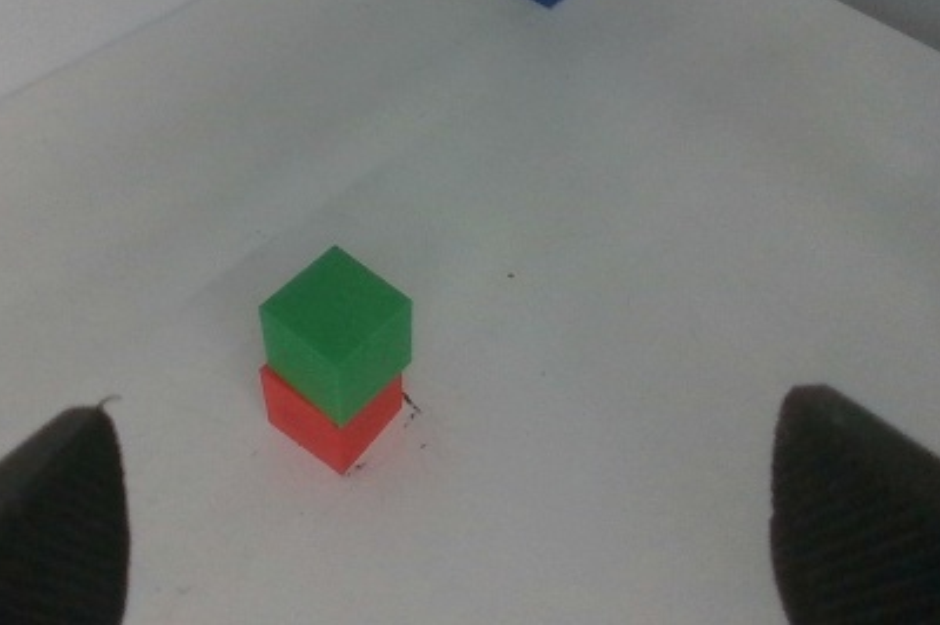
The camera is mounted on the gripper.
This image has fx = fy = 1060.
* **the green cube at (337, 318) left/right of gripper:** left
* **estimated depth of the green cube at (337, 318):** 47 cm
